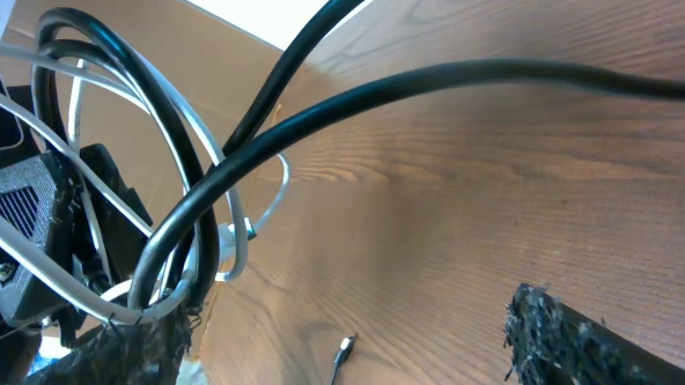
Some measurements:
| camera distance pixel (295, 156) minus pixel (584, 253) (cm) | 52.4 |
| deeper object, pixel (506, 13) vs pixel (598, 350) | pixel (506, 13) |
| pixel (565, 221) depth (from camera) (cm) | 25.3 |
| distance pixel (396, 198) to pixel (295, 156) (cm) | 37.8 |
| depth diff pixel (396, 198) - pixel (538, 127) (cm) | 13.1 |
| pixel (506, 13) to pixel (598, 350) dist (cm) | 38.3 |
